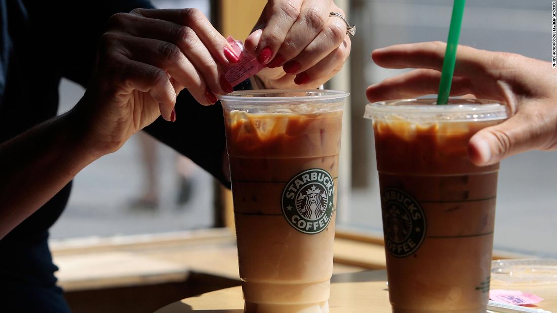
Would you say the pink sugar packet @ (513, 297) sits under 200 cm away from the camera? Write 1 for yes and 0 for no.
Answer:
1
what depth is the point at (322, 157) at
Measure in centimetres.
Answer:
69.9
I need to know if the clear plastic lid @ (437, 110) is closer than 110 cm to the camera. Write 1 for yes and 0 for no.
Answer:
1
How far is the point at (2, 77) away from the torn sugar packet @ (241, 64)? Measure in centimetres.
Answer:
31.9
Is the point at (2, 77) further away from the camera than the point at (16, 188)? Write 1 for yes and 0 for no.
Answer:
1
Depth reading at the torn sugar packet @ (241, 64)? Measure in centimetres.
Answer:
74.7
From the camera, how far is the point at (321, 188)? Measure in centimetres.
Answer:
69.8
